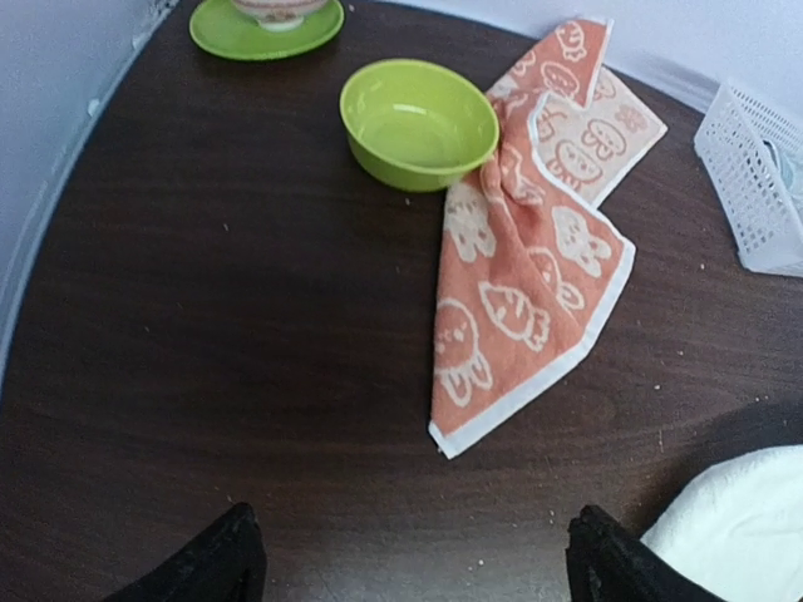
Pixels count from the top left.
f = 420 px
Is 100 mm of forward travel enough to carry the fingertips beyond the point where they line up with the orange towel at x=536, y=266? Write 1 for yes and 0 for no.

0

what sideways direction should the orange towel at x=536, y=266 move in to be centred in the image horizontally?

left

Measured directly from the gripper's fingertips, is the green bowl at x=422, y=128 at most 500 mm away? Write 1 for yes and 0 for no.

1

